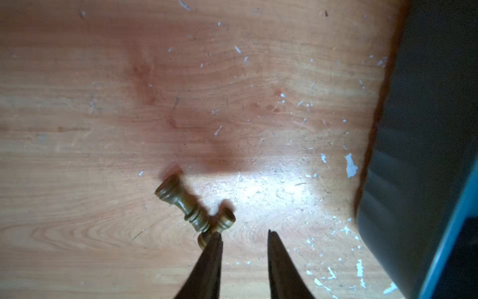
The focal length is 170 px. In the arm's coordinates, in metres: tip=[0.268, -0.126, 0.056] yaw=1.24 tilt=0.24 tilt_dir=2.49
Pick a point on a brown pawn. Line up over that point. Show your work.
Brown pawn: pixel (171, 193)
Going straight down, the gripper lands at: (237, 197)
Gap right in the image ≈ -0.047 m
Gap up in the image ≈ 0.013 m
Image right, in the arm's axes = (cos(yaw), sin(yaw)) = (cos(1.24), sin(1.24)) = (0.325, 0.946)
Image up, in the arm's axes = (-sin(yaw), cos(yaw)) = (-0.946, 0.325)
Move = gap right · image right + gap up · image up = -0.047 · (0.325, 0.946) + 0.013 · (-0.946, 0.325) = (-0.028, -0.040) m
New position = tip + move = (0.268, -0.126) + (-0.028, -0.040) = (0.240, -0.166) m
Length of the move = √((-0.028)² + (-0.040)²) = 0.049 m
Lined up already (within 0.02 m)? 0.049 ≥ 0.02, so no
